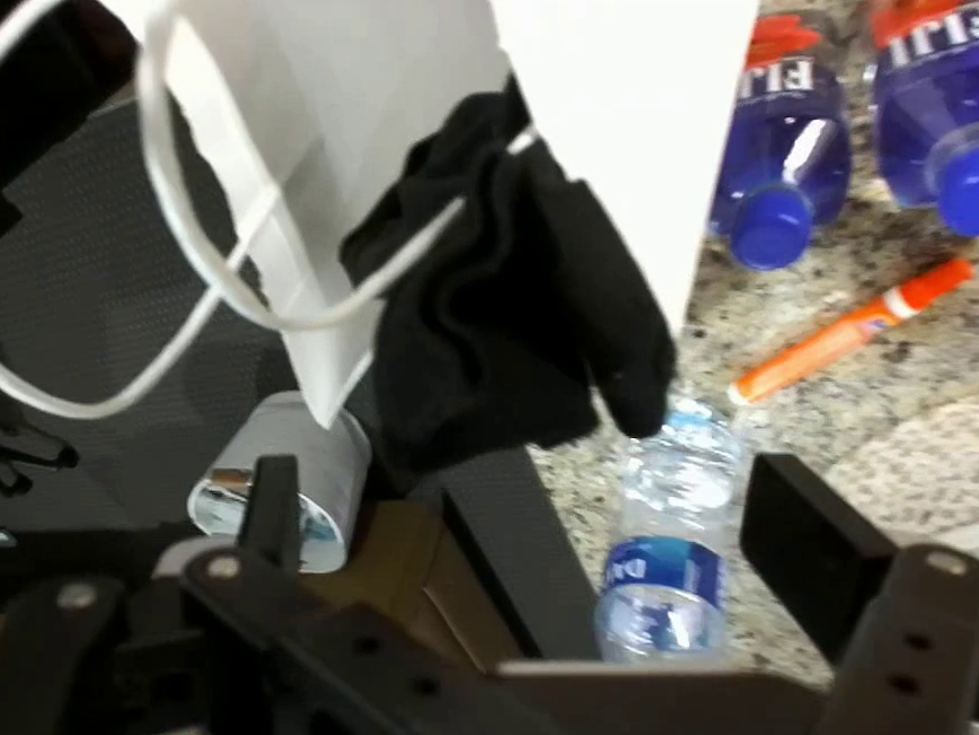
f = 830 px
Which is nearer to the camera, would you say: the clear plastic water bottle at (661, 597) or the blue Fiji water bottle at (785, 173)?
blue Fiji water bottle
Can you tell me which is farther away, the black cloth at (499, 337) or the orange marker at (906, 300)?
orange marker
